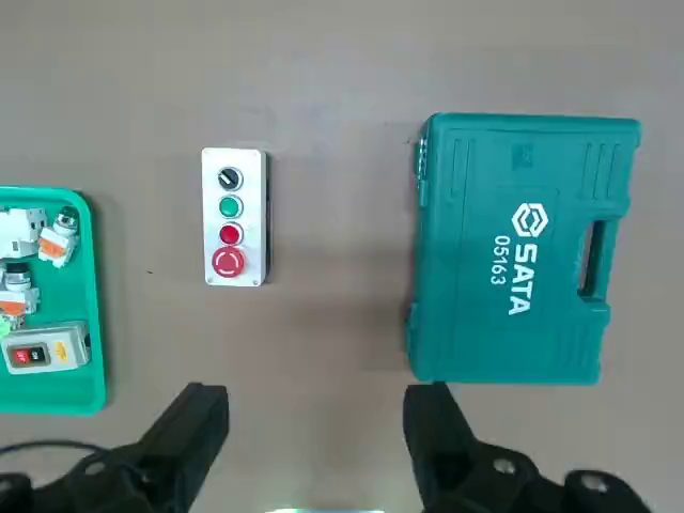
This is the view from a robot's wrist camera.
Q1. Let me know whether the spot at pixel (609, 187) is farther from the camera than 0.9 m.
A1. no

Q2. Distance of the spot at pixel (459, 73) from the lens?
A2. 0.531 m

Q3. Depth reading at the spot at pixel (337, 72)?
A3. 0.532 m

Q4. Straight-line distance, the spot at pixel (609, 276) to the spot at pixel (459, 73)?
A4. 0.332 m

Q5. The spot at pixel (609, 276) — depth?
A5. 0.543 m

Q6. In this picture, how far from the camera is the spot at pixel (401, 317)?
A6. 0.603 m

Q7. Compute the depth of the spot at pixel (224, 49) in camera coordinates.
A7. 0.526 m

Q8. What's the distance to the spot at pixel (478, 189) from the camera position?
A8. 0.493 m

